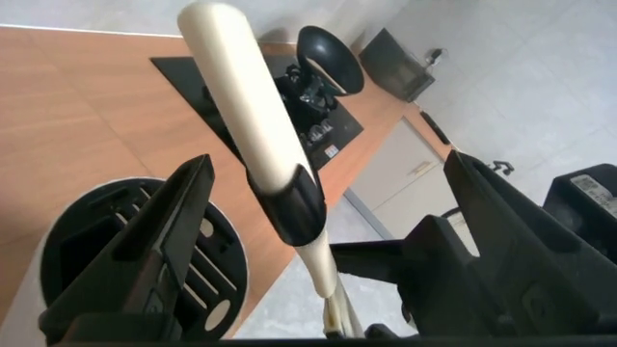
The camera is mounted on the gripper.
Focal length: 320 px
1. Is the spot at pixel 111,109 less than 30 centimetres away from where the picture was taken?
Nope
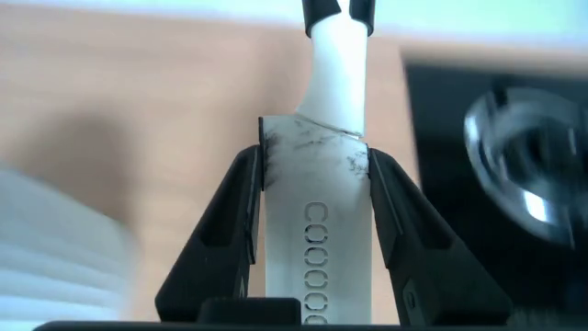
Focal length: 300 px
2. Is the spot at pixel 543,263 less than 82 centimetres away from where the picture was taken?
Yep
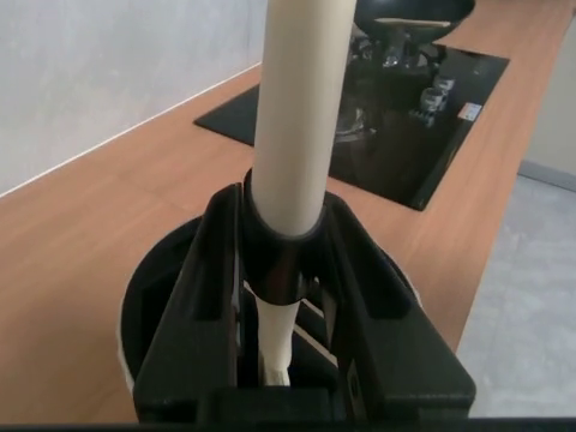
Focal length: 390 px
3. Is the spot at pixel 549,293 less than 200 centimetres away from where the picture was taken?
Yep
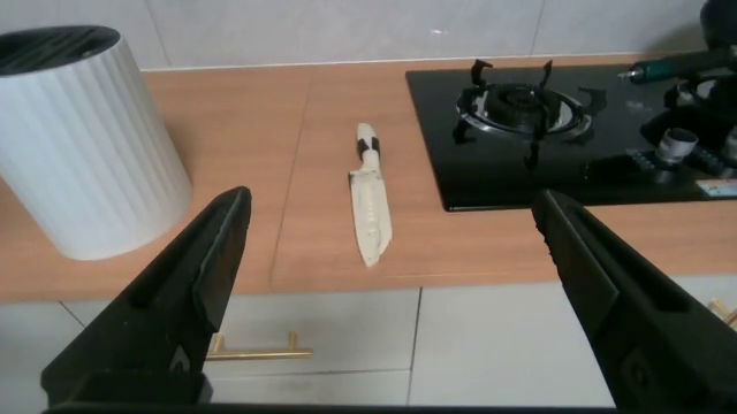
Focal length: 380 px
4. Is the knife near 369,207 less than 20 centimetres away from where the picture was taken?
Nope
